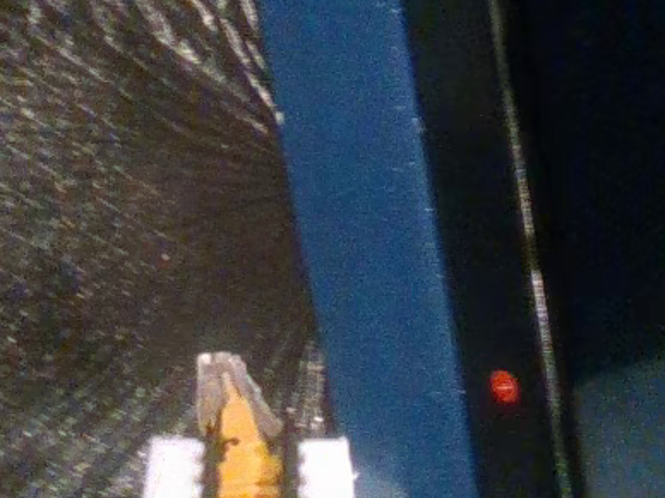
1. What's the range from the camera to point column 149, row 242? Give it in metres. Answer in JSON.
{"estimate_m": 0.259}
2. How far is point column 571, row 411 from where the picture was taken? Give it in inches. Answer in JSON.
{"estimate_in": 13.7}
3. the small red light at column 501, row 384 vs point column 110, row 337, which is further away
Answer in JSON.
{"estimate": "small red light at column 501, row 384"}
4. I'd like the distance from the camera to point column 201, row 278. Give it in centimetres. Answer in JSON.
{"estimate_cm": 26.7}
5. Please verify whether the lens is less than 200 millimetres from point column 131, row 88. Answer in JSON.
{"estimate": false}
